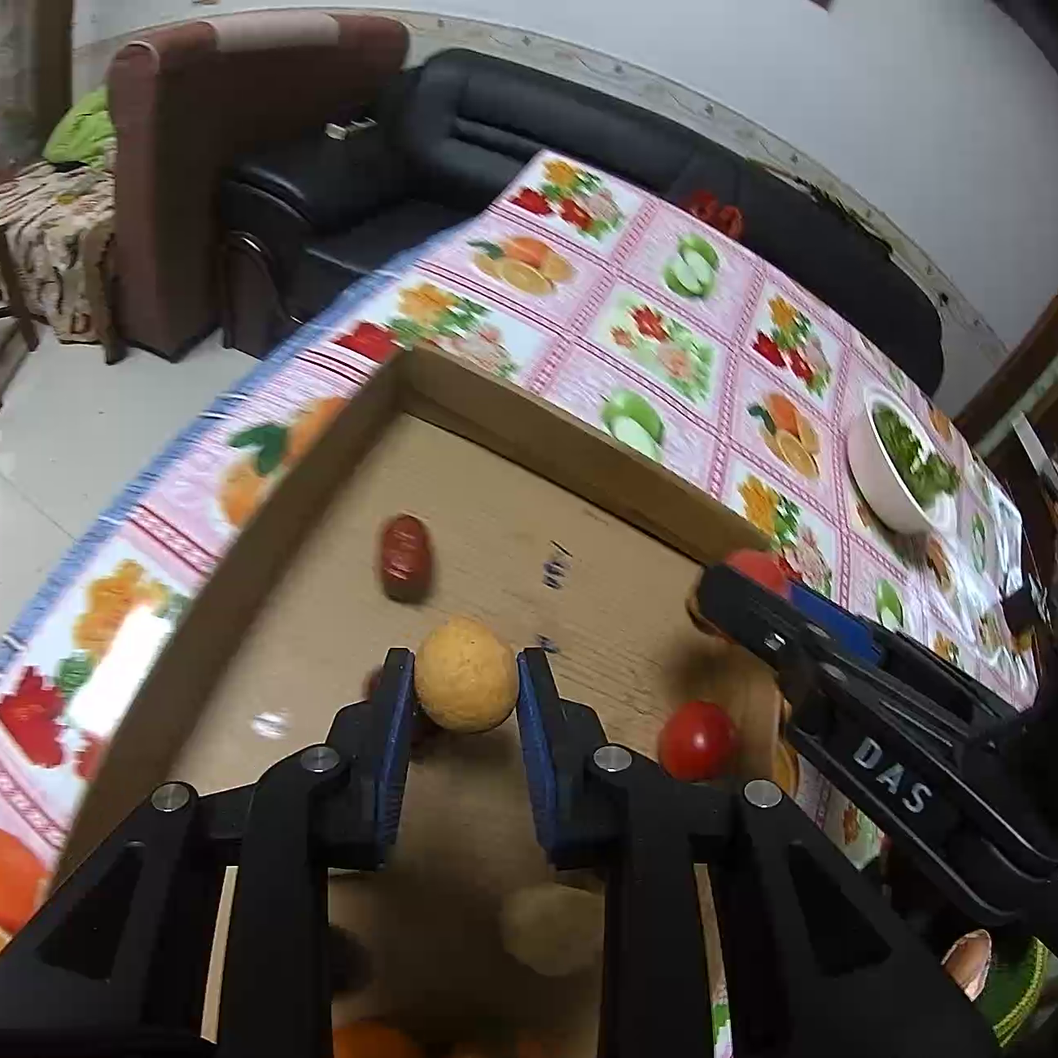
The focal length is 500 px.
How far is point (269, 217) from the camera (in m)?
0.924
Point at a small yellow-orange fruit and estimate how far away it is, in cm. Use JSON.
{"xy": [465, 675], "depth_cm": 10.8}
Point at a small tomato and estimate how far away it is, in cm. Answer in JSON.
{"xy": [696, 739], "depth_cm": 16.3}
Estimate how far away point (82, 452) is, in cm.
100.4
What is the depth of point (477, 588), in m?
0.198
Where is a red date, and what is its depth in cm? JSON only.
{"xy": [405, 556], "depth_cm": 17.8}
